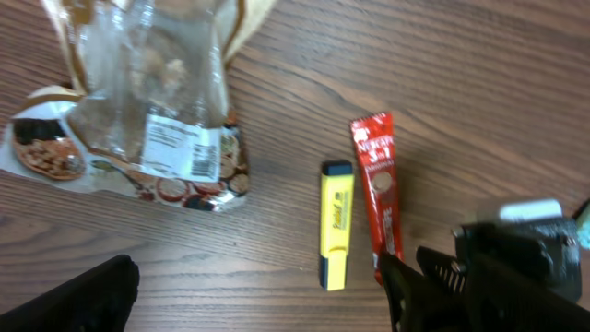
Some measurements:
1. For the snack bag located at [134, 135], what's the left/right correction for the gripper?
left by 10 centimetres
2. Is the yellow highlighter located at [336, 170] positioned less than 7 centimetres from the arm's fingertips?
nope
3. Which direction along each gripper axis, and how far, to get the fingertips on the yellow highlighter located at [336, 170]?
right by 3 centimetres, down by 3 centimetres, forward by 14 centimetres
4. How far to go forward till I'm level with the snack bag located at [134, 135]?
10 centimetres
